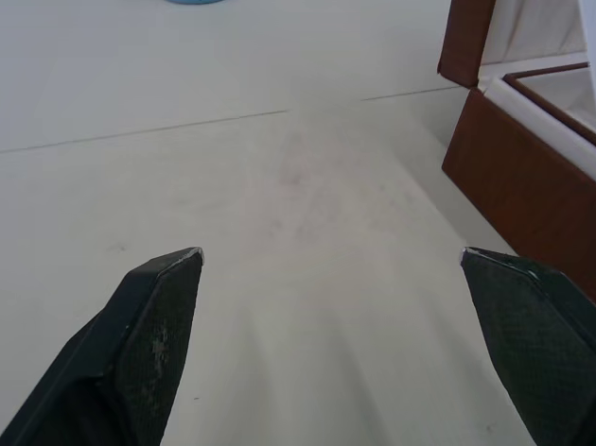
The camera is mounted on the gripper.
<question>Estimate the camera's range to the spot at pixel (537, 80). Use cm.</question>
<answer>Somewhere near 18.7 centimetres.</answer>
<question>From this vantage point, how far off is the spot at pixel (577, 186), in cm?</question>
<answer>About 14.1 centimetres.</answer>
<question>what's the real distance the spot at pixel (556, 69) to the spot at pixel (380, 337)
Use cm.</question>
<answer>Estimated: 16.6 centimetres.</answer>
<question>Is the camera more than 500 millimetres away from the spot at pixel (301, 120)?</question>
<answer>No</answer>
